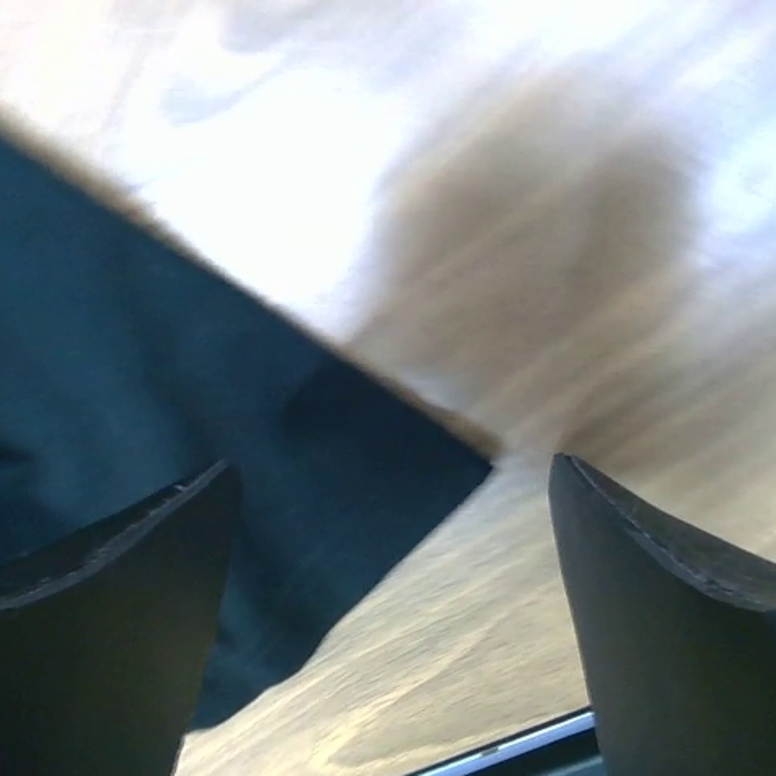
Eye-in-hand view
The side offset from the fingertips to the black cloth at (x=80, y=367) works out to 8.4 cm left.
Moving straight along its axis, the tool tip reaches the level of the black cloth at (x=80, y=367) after 3.3 cm.
